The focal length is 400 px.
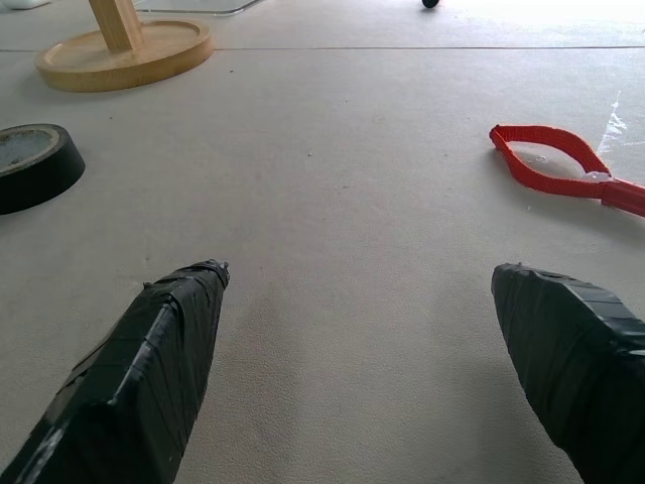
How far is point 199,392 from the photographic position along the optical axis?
0.08 meters

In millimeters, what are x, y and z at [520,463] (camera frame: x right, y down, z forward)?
(44, 48, 84)

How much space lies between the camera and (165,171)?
190mm

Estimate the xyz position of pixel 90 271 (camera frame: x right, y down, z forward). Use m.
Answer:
(-0.083, 0.011, 0.145)

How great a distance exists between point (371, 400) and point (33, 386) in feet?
0.31

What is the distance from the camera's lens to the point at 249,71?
0.913ft

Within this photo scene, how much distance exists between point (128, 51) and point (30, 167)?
0.518 feet

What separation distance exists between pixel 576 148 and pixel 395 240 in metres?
0.09

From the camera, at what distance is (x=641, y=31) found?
0.28 m

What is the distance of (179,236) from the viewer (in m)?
0.15

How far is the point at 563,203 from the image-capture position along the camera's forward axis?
15.3 centimetres

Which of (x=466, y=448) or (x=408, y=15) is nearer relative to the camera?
(x=466, y=448)

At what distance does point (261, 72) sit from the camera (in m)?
0.28

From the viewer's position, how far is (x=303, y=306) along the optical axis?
12.5 cm

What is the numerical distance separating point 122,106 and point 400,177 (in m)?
0.19

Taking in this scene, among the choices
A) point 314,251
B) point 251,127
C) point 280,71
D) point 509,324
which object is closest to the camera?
point 509,324

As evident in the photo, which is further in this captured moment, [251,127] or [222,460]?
[251,127]

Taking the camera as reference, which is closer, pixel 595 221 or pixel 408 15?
pixel 595 221

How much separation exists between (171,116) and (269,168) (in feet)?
0.30

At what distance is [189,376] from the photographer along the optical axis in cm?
7.5

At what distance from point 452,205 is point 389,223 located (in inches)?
1.06

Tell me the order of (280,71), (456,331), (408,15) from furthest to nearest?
(408,15) → (280,71) → (456,331)

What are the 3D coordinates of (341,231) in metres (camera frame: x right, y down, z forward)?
(0.009, -0.004, 0.150)
